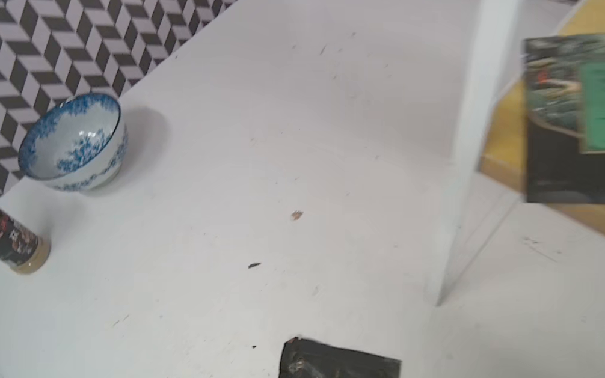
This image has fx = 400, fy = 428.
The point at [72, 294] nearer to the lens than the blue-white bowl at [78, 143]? yep
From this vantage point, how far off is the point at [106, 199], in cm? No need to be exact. 42 centimetres
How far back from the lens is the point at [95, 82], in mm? 538 millimetres
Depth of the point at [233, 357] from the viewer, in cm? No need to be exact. 30 centimetres
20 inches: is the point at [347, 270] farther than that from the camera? nope
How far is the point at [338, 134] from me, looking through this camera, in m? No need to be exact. 0.42 metres
